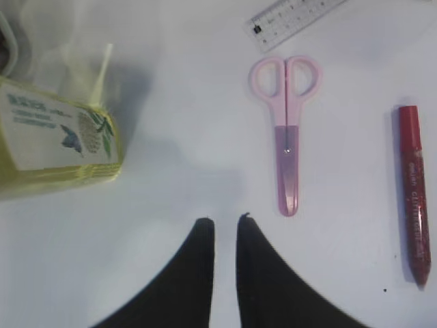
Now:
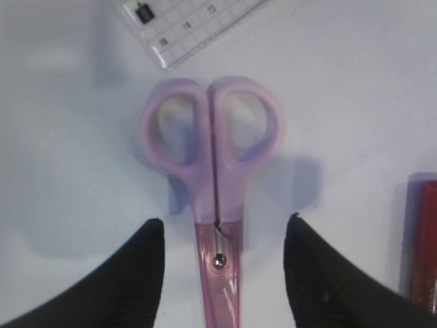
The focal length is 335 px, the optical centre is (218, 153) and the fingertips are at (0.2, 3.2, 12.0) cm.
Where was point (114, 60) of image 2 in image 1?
[240, 49]
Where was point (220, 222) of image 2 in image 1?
[288, 125]
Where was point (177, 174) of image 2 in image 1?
[267, 101]
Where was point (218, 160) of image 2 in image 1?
[288, 94]
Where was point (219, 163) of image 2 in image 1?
[288, 95]
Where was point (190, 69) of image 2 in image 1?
[276, 53]
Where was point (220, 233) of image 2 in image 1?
[287, 132]
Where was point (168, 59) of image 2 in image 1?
[266, 48]
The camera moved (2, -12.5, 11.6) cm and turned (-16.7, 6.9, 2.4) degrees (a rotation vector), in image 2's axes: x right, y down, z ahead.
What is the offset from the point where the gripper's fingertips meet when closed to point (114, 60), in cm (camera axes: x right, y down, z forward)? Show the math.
Match in image 1: (240, 49)
Lens distortion: small
Corrected for the turn = (240, 49) rotated by (16.7, -6.9, -2.4) degrees = (192, -73)
Disparity in y = -73 - 60 = -133 px
Pixels from centre = -73 - 153 = -226 px
Depth = (focal length · move down - pixels from centre · move ahead) / disparity = (335 · (-12.5) - (-226) · 11.6) / (-133) = (-4187.5 - (-2621.6)) / (-133) = -1565.9 / (-133) = 11.8 cm
Right of the camera = (x - centre x) · depth / focal length = (114 - 218) · 11.8 / 335 = -3.7 cm
Down from the camera = (y - centre y) · depth / focal length = (60 - 153) · 11.8 / 335 = -3.3 cm
Offset = (right, down, depth) - fingertips = (-3.7, -3.3, 11.8) - (0.2, 3.2, 12.0) = (-3.9, -6.5, -0.2) cm
Between the fingers? no
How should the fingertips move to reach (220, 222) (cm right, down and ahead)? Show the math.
Match in image 1: (288, 125)
Lens distortion: small
Corrected for the turn = (288, 125) rotated by (16.7, -6.9, -2.4) degrees = (247, 20)
Disparity in y = 20 - 222 = -202 px
Pixels from centre = 20 - 153 = -133 px
Depth = (focal length · move down - pixels from centre · move ahead) / disparity = (335 · (-12.5) - (-133) · 11.6) / (-202) = (-4187.5 - (-1542.8)) / (-202) = -2644.7 / (-202) = 13.1 cm
Right of the camera = (x - centre x) · depth / focal length = (220 - 218) · 13.1 / 335 = 0.1 cm
Down from the camera = (y - centre y) · depth / focal length = (222 - 153) · 13.1 / 335 = 2.7 cm
Offset = (right, down, depth) - fingertips = (0.1, 2.7, 13.1) - (0.2, 3.2, 12.0) = (-0.1, -0.5, 1.1) cm
Between the fingers? maybe
